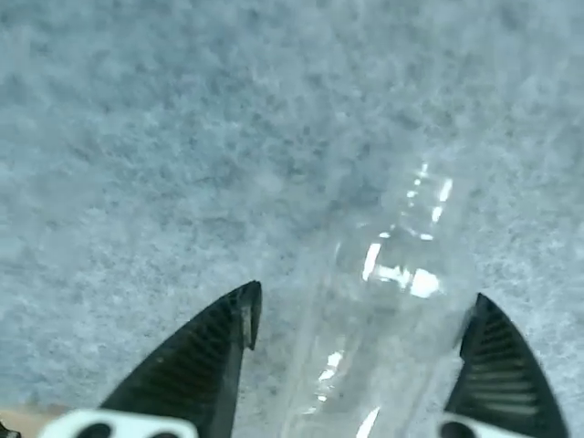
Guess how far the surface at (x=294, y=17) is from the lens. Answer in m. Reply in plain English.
That's 0.101 metres.

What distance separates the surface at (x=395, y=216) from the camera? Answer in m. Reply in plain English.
The camera is 0.122 metres from the surface at (x=395, y=216).

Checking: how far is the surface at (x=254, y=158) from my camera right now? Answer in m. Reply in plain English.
It's roughly 0.116 metres from the lens.

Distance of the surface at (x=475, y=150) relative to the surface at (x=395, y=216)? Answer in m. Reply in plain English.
0.028 metres or so.

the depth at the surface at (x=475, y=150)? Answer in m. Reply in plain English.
The surface at (x=475, y=150) sits about 0.113 metres away.

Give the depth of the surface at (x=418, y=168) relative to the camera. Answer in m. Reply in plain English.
Somewhere near 0.116 metres.

